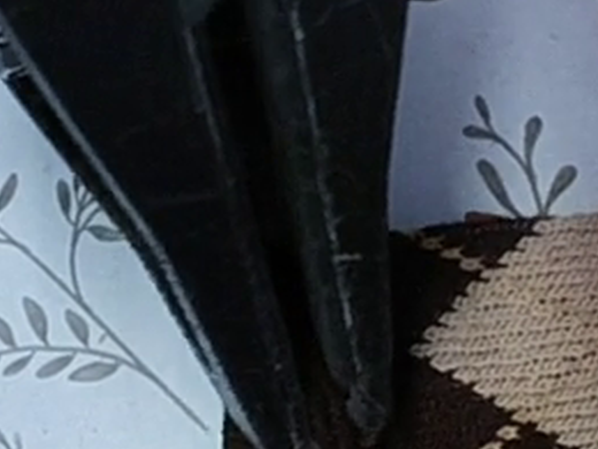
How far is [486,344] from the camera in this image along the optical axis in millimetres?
102

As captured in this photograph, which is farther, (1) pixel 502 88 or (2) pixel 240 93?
(1) pixel 502 88

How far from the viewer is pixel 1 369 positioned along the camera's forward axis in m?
0.12

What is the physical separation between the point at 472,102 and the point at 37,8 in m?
0.08

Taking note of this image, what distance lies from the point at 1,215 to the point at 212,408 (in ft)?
0.17

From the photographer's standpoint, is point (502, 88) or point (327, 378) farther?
point (502, 88)

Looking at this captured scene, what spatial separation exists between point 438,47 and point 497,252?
0.04 metres

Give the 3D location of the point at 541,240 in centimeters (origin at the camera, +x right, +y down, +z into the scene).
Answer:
(3.4, 0.3, 10.5)

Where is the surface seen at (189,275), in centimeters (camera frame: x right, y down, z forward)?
(-1.1, 0.5, 7.9)

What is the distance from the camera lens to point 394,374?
102 mm

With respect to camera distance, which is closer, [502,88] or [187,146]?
[187,146]

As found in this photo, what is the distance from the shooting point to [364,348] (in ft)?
0.29

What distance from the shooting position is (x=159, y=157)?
2.90 inches

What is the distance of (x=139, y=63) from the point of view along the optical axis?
70 millimetres

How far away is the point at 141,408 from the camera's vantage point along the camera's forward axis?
0.12 m

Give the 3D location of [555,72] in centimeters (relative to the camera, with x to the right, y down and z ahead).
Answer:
(4.5, -2.6, 12.9)

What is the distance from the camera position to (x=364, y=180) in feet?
0.27

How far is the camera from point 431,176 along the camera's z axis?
12.5 cm

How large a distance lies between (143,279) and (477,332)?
54mm

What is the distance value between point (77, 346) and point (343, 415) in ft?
0.16
